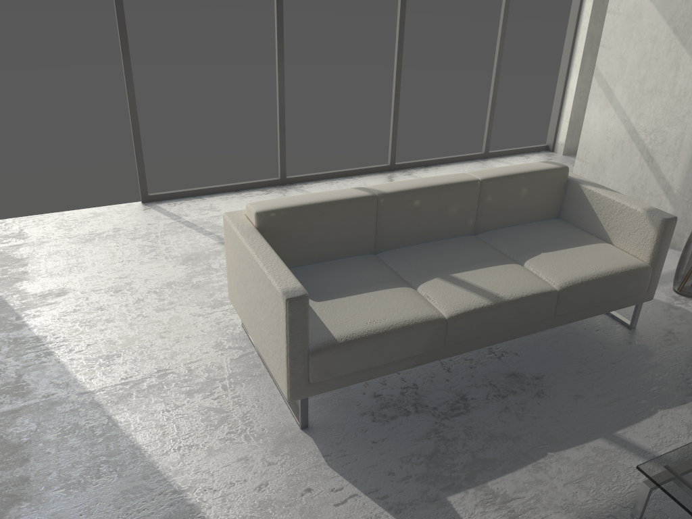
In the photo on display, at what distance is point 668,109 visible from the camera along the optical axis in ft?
12.1

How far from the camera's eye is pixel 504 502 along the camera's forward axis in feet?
6.53

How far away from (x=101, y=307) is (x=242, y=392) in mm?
1015

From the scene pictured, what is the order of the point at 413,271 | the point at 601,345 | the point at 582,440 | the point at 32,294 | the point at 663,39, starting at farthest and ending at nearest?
the point at 663,39 > the point at 32,294 > the point at 601,345 > the point at 413,271 > the point at 582,440

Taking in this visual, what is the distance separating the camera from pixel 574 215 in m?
3.15

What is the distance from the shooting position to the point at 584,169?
14.3ft

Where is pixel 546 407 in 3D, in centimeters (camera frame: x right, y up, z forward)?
(81, -60, 241)

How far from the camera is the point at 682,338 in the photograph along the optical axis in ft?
9.49

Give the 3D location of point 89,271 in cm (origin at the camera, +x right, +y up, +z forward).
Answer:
(-142, -7, 331)

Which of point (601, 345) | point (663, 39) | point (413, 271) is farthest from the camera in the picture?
point (663, 39)

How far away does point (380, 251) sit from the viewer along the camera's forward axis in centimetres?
281

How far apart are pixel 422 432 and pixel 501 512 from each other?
0.42m

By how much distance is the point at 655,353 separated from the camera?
278 centimetres

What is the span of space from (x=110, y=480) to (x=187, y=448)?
27 centimetres

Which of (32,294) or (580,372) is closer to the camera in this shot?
(580,372)

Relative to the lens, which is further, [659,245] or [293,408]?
[659,245]

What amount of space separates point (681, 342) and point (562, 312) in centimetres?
72

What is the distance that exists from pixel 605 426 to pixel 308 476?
1.17 meters

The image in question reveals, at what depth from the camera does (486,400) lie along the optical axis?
245 centimetres

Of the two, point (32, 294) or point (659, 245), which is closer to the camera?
point (659, 245)

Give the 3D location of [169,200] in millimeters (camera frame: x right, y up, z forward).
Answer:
(-1255, 422, 4273)

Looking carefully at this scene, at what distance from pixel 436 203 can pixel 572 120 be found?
3200 mm

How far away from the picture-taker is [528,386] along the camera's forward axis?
2.53m
